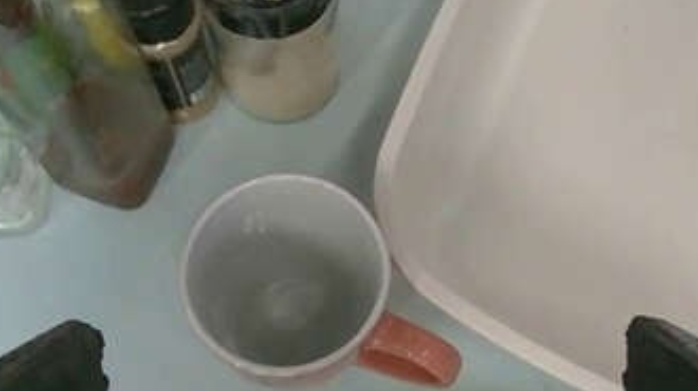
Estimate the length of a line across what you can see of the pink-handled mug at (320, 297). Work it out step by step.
Actual size ≈ 8.0 cm
Edges: (319, 382), (322, 181)
Size in pixels = sqrt((322 - 319)^2 + (382 - 181)^2) = 201 px
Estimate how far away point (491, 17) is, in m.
0.47
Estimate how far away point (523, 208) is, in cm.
46.9
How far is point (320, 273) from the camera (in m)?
0.43
